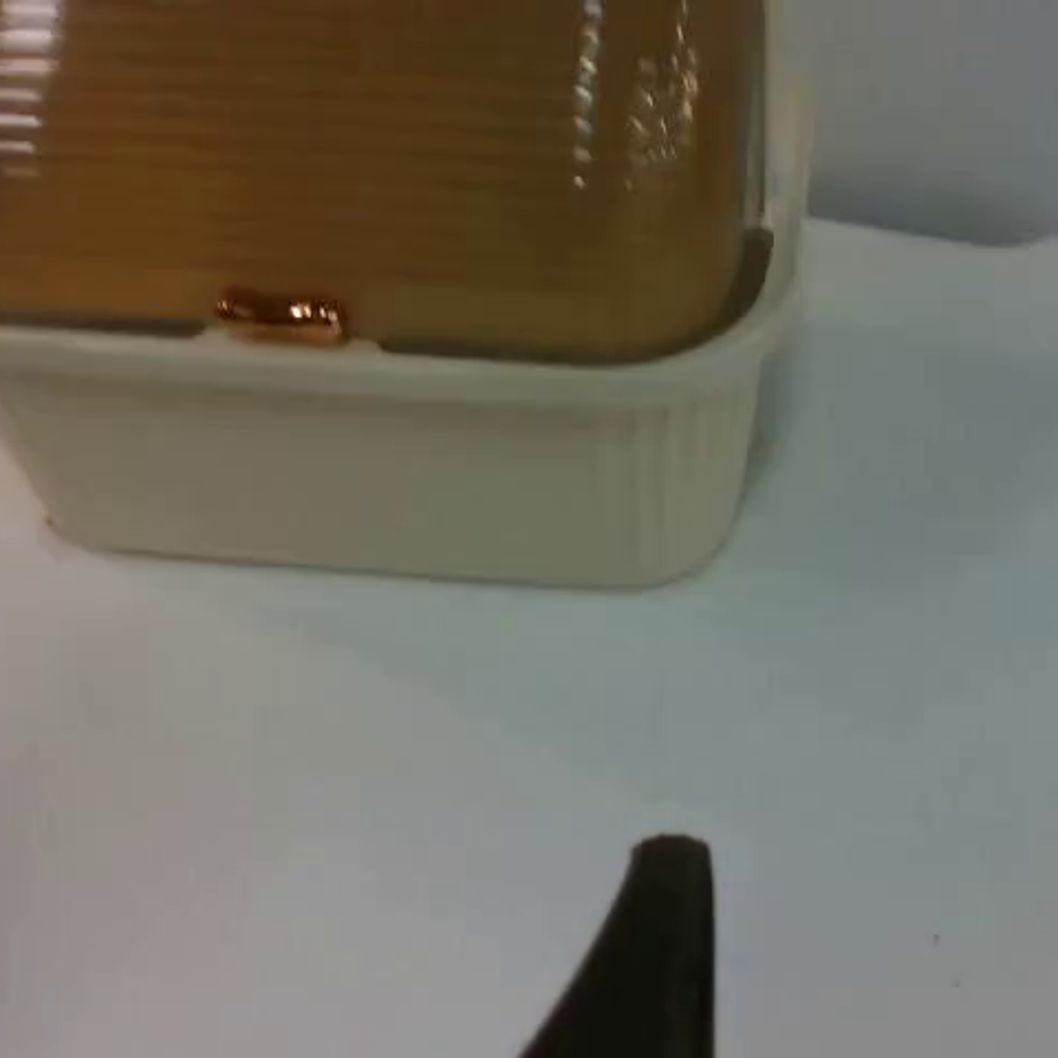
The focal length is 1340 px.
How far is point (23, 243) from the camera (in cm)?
42.8
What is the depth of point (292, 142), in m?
0.421
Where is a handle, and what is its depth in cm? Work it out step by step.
Position in the image: (283, 316)
Endpoints: (214, 311), (343, 325)
Size in the image = sqrt((343 - 214)**2 + (325 - 311)**2) = 130 px
Physical size ~ 4.1 cm
Distance from the camera = focal length * physical size / size in the image = 1340 * 4.1 / 130 = 42.3 cm
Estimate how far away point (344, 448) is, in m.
0.483
